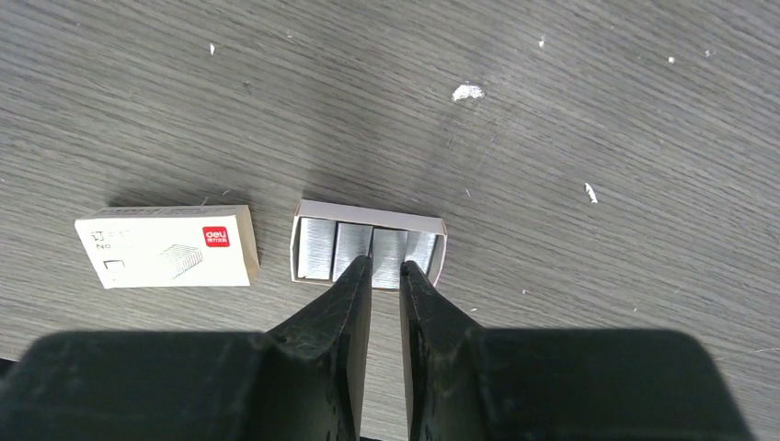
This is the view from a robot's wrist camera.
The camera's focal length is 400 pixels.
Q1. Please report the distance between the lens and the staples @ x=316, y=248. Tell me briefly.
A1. Somewhere near 15.0 cm.

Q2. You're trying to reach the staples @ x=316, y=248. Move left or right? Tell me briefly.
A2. The answer is left.

